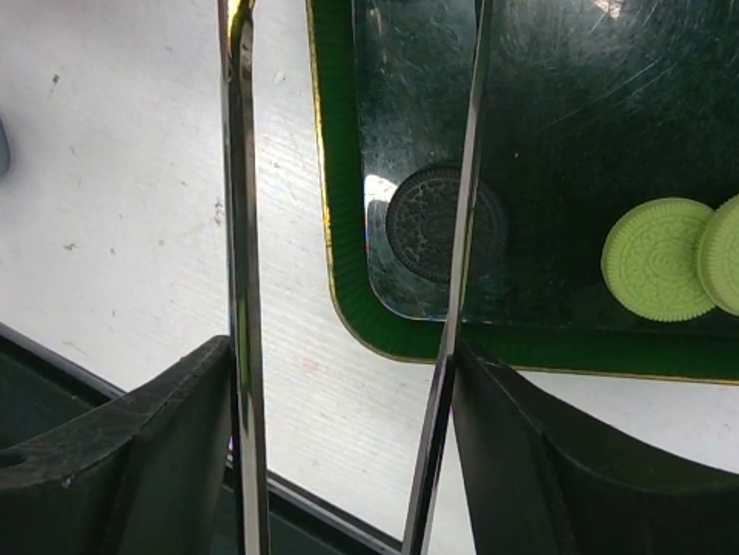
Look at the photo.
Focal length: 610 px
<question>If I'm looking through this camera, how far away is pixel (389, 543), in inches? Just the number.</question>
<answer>11.8</answer>
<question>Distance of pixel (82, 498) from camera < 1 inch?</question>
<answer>no</answer>
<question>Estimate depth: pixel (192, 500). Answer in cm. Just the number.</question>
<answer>10.6</answer>
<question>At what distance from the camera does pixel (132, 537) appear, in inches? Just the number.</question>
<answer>3.0</answer>
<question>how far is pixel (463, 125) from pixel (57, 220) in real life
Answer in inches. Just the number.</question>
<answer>8.0</answer>
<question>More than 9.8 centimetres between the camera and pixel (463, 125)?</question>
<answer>yes</answer>
